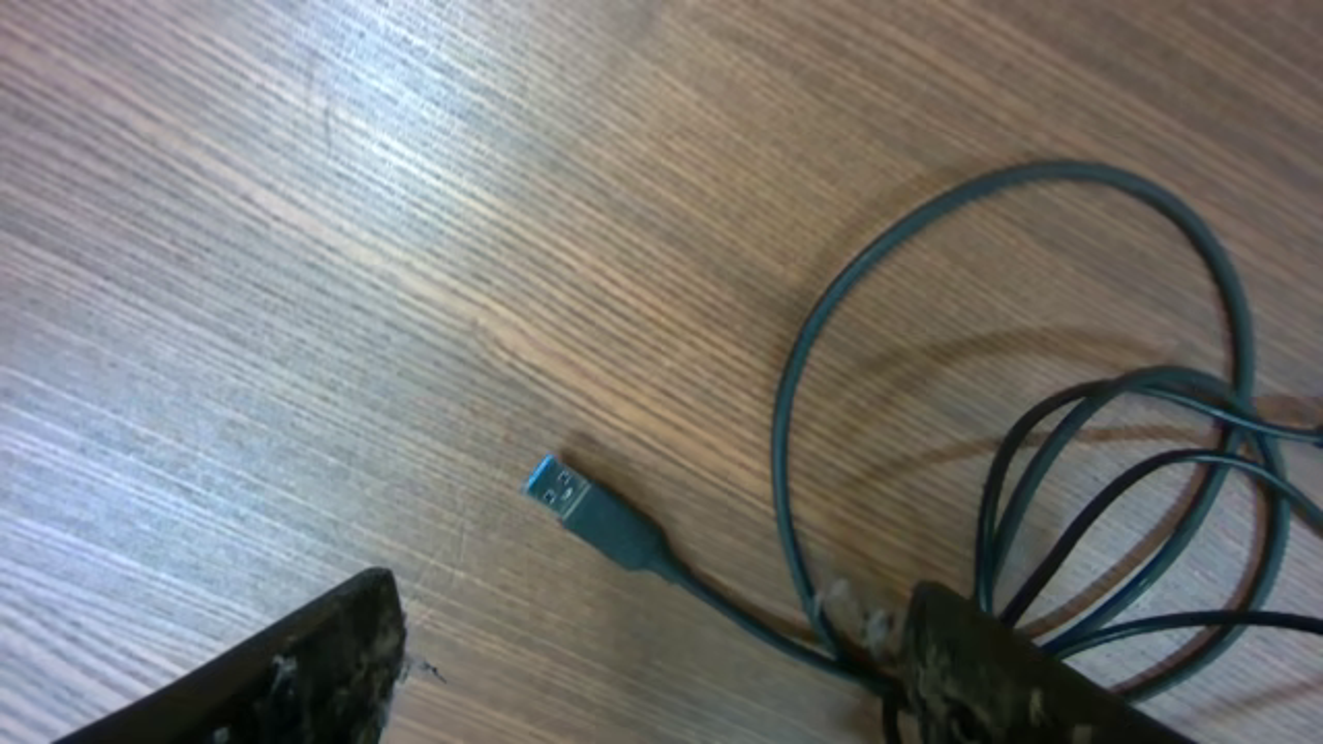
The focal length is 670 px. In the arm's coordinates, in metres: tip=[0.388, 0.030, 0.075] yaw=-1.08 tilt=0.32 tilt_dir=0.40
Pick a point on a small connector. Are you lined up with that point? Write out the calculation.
Small connector: at (594, 513)
Going straight down, the gripper lands at: (649, 454)
Error right in the image ~ -0.014 m
Error up in the image ~ -0.014 m
Image right, in the arm's axes = (cos(yaw), sin(yaw)) = (cos(-1.08), sin(-1.08)) = (0.471, -0.882)
Image up, in the arm's axes = (-sin(yaw), cos(yaw)) = (0.882, 0.471)
Move = error right * image right + error up * image up = -0.014 * (0.471, -0.882) + (-0.014) * (0.882, 0.471) = (-0.019, 0.006) m
New position = tip + move = (0.388, 0.030) + (-0.019, 0.006) = (0.369, 0.036) m
Length of the move = sqrt((-0.019)**2 + 0.006**2) = 0.01992 m
Lined up (within 0.02 m)? 0.01992 < 0.02, so yes
